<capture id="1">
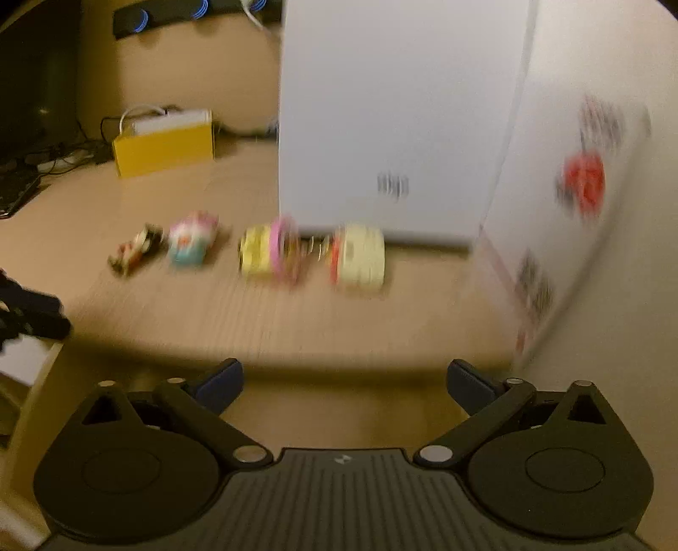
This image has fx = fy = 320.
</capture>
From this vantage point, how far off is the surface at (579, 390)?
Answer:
7.2 cm
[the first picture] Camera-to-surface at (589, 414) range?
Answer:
6.5 cm
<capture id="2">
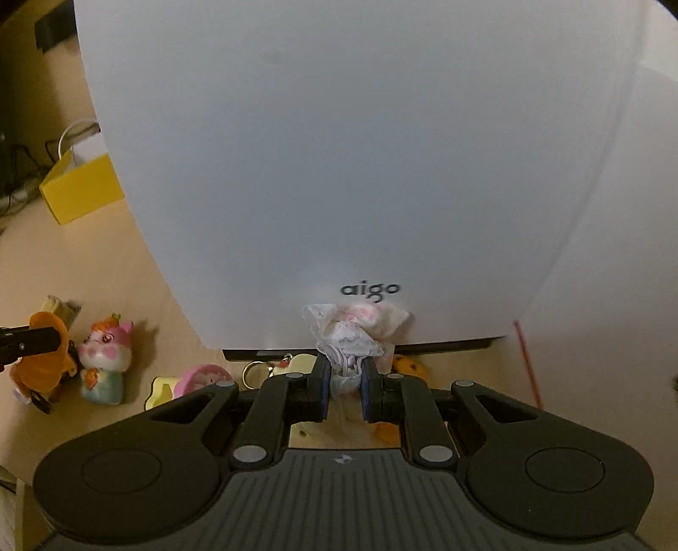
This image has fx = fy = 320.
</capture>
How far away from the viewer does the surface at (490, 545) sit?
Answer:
3.2 cm
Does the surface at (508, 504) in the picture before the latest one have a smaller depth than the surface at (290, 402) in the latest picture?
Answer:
yes
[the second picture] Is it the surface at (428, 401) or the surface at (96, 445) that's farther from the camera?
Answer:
the surface at (428, 401)
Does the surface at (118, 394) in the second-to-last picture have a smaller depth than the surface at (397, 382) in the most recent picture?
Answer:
yes
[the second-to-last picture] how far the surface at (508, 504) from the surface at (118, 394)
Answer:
9.8 cm
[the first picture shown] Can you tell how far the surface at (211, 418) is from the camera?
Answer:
6.8 cm
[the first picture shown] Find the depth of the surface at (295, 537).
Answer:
3.6 cm
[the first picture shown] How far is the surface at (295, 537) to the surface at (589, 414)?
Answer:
8.2 cm
